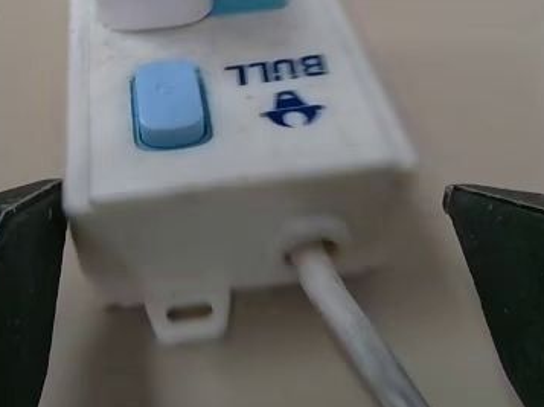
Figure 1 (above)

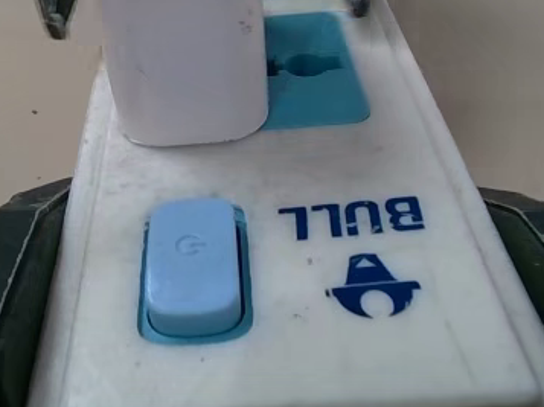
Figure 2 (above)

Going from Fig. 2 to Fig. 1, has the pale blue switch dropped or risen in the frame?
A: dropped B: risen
B
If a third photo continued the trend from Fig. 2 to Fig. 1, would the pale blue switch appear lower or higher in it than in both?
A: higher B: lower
A
